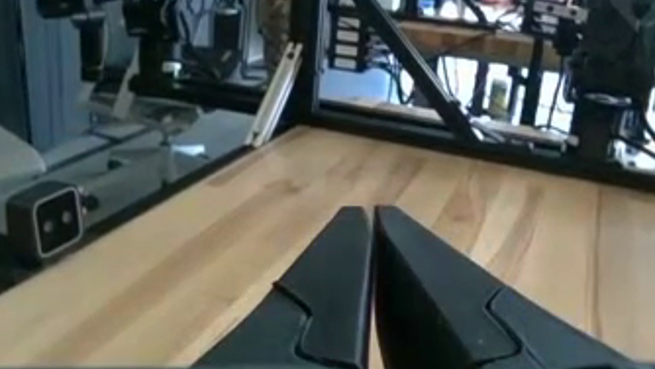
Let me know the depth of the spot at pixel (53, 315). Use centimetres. ~41.3 centimetres
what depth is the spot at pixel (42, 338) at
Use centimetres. ~39.2 centimetres
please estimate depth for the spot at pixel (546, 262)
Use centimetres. ~53.6 centimetres
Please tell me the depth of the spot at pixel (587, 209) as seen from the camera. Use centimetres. ~64.7 centimetres
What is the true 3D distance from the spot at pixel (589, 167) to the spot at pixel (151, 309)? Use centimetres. ~51.8 centimetres
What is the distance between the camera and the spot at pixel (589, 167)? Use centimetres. ~72.4 centimetres
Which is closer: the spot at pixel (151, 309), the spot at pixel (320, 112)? the spot at pixel (151, 309)
